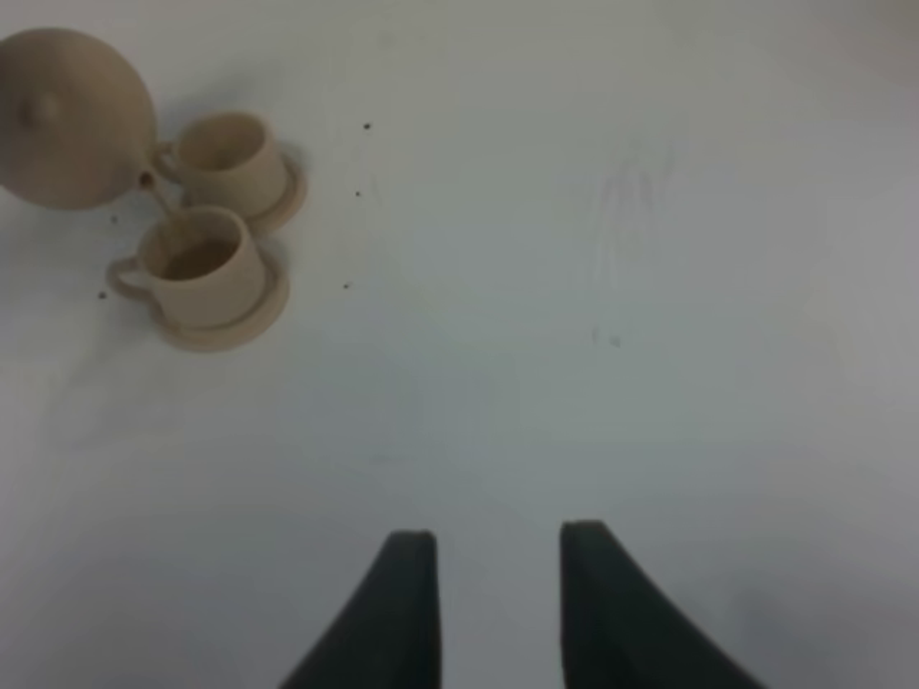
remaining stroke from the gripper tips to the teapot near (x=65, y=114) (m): 0.303
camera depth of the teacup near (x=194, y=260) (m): 0.460
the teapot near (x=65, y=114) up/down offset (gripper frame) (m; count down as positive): -0.018
